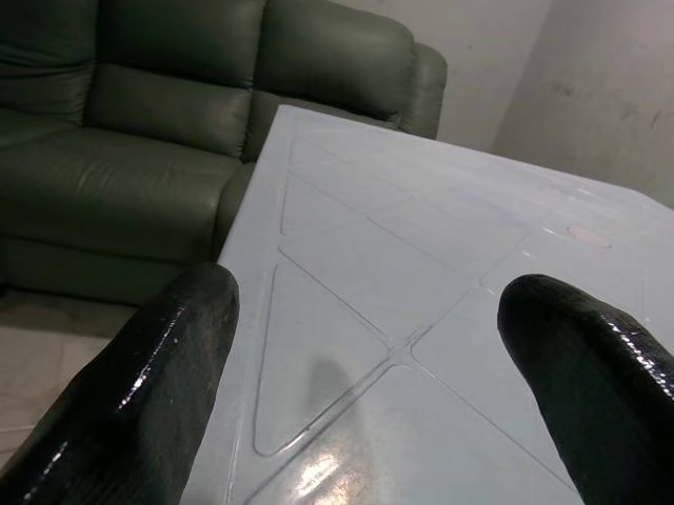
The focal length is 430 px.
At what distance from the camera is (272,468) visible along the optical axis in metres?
0.143

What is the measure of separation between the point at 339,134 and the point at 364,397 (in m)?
0.527

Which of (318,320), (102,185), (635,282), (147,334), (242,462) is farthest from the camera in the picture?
(102,185)

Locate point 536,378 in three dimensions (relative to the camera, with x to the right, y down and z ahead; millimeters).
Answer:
(40, 27, 88)

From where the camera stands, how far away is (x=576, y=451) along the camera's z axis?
0.247ft

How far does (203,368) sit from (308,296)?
0.528 ft

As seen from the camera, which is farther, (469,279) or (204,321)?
(469,279)

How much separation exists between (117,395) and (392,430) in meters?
0.136

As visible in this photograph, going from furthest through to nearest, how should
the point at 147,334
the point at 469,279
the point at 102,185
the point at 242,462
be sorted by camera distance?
the point at 102,185 → the point at 469,279 → the point at 242,462 → the point at 147,334

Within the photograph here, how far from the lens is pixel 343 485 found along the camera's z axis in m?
0.146

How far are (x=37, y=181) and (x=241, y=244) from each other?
0.880m

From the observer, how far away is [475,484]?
16.1cm

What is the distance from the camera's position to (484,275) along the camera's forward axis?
327 mm

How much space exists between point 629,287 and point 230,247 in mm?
350

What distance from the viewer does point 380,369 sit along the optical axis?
201mm

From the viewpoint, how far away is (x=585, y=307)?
0.078 metres

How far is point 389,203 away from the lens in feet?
1.371

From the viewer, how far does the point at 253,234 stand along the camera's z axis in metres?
0.289

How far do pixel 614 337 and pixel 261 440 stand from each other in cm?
12.3

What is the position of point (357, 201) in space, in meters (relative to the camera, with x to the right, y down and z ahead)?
(0.012, -0.046, 0.401)

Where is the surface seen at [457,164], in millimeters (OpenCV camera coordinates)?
(181, -138, 686)

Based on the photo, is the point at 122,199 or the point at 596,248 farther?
the point at 122,199

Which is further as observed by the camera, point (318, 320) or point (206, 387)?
point (318, 320)
